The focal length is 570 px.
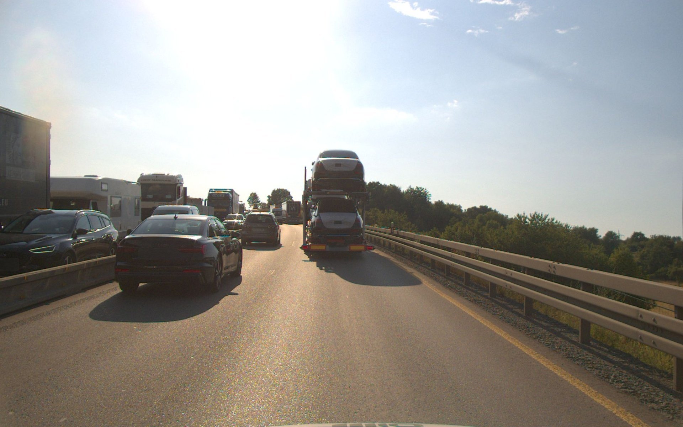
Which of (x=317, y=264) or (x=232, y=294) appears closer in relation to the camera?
(x=232, y=294)

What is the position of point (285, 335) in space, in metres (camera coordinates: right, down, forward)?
(-0.78, 1.50, 7.22)

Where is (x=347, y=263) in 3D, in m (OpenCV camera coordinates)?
(0.00, 1.61, 18.33)

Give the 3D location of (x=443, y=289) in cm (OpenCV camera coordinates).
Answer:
(201, 158, 1204)

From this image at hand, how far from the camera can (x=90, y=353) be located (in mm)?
6104

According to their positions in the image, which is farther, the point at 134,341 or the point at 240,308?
the point at 240,308

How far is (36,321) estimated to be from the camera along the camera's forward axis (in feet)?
26.1

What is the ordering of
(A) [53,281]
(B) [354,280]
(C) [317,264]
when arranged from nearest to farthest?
1. (A) [53,281]
2. (B) [354,280]
3. (C) [317,264]

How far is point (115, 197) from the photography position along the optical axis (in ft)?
77.6

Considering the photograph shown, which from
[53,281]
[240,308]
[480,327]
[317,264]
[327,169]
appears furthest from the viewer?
[327,169]

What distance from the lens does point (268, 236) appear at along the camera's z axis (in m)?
26.5

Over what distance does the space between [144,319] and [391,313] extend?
12.0 ft

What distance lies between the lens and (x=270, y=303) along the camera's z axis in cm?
969

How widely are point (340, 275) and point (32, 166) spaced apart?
9.34m

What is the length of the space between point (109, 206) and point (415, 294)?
52.5 ft

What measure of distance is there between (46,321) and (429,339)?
529cm

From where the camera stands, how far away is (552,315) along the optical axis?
10.1 metres

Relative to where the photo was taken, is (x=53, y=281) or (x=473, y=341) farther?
(x=53, y=281)

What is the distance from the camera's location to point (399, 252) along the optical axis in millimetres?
24197

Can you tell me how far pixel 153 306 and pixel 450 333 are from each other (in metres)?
4.85

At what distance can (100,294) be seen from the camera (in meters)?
10.7

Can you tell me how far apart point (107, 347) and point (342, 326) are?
2.97 meters

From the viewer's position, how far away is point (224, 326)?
25.3 ft
